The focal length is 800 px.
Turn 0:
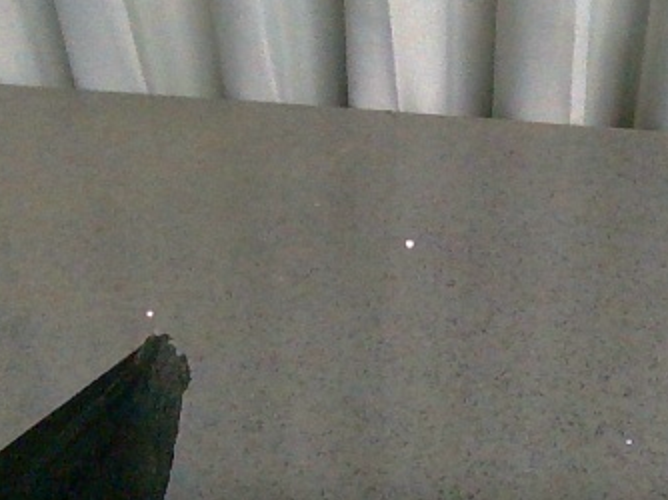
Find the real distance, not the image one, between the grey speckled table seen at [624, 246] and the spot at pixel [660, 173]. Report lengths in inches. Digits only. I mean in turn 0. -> 4.7
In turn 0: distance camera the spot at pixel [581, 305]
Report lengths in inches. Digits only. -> 19.0
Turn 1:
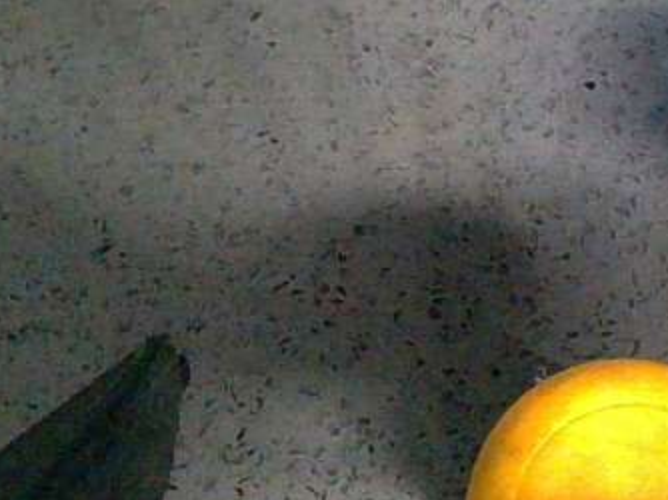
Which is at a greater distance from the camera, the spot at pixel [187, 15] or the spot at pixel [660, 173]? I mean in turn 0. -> spot at pixel [187, 15]
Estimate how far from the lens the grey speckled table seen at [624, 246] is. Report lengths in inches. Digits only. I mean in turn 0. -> 20.9
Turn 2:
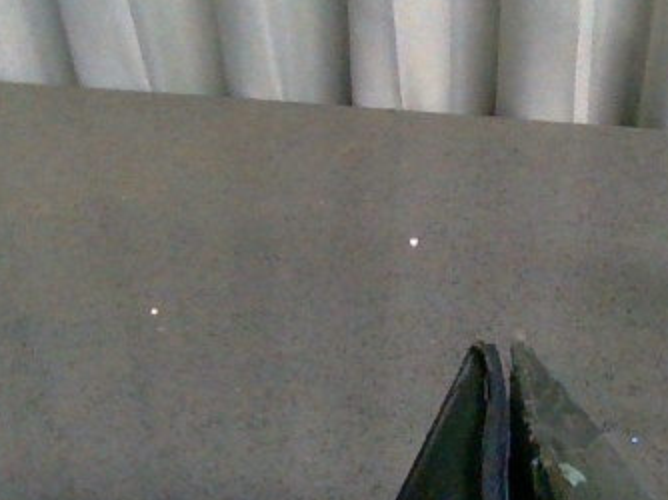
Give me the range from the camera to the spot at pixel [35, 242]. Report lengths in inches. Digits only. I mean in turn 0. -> 22.9
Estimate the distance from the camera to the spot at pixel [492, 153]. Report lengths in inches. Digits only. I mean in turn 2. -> 25.9
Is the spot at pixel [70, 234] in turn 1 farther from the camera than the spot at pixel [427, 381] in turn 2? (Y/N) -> N
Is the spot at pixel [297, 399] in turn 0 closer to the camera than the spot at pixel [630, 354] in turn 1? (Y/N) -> N
